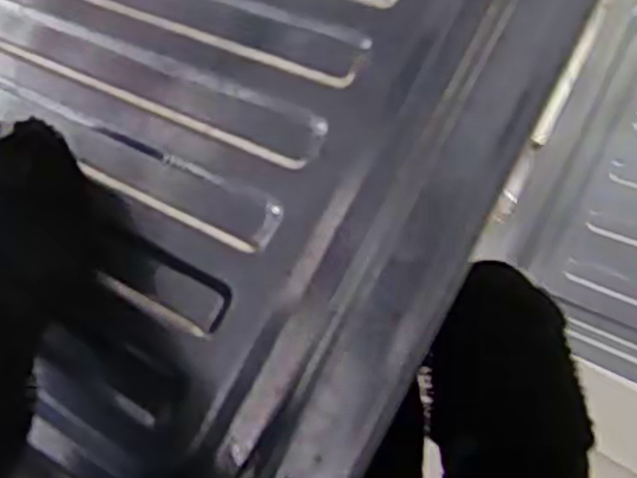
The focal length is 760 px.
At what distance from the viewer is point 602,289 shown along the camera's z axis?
0.35 metres

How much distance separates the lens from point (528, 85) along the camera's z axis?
11.1 cm

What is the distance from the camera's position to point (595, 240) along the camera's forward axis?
35.3 centimetres

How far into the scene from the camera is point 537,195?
1.185ft

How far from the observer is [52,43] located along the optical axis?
0.13 m

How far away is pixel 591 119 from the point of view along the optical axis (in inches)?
14.16

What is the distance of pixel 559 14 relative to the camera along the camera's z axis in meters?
0.11

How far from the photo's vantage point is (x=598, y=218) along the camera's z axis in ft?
1.16
